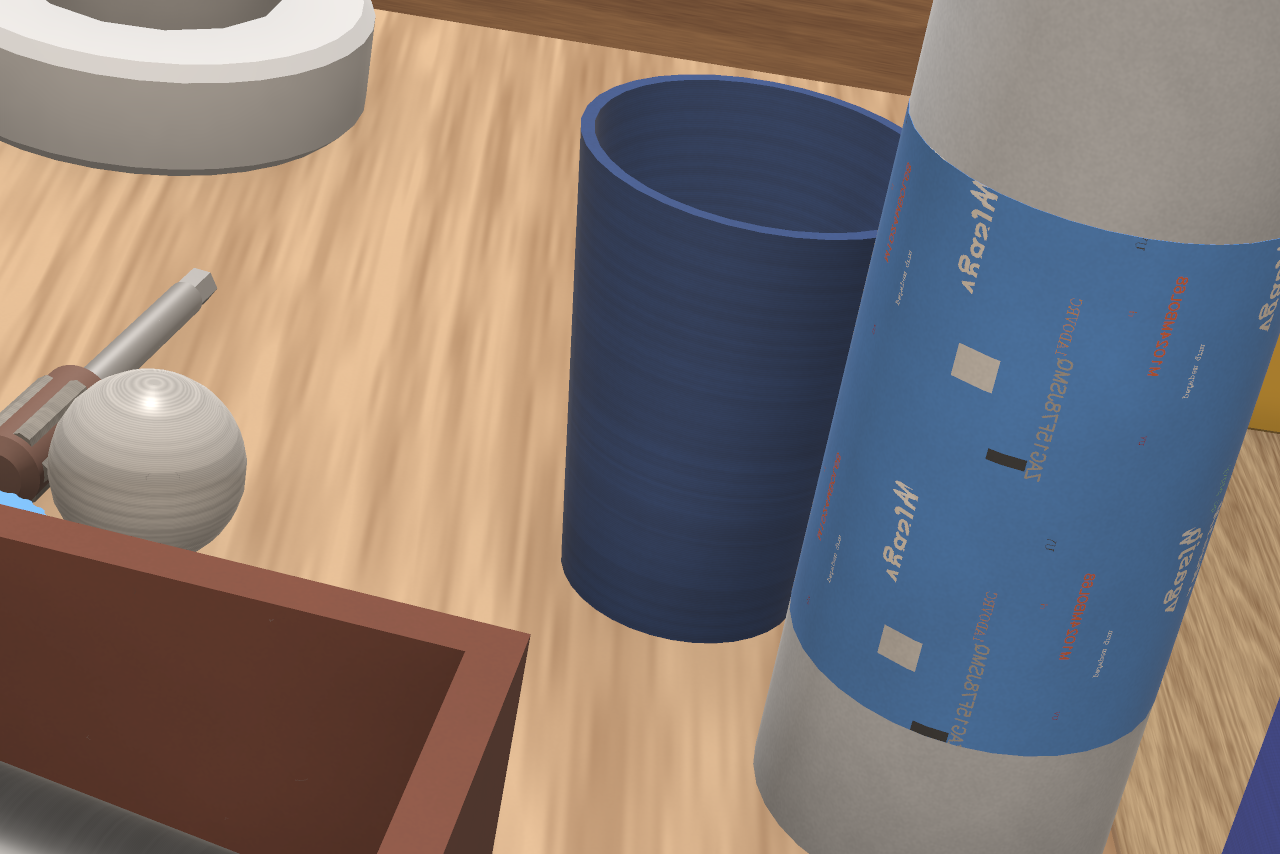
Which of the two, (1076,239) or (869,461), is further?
(869,461)

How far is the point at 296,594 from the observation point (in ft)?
1.344

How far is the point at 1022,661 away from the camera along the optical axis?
1.483 ft

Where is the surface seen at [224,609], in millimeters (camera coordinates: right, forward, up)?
(-70, 409, -31)

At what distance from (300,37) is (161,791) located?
341 millimetres

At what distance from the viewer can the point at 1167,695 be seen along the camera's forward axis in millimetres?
1699

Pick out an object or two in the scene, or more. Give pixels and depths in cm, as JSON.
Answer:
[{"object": "cup", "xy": [710, 341], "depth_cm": 50.0}, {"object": "ball", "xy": [149, 459], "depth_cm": 51.3}]

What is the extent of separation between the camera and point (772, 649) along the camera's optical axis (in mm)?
551

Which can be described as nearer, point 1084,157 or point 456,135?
point 1084,157

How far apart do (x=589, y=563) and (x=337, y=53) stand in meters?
0.236

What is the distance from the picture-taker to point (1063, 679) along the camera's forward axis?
1.495 feet

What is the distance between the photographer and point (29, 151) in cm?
70.3

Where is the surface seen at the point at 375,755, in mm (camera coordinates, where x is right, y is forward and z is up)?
(-45, 418, -56)

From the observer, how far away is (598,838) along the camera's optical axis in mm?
485

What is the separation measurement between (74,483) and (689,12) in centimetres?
93.0

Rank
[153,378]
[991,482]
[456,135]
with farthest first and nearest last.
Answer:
[456,135]
[153,378]
[991,482]

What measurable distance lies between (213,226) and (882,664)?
294mm

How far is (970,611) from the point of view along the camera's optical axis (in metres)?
0.449
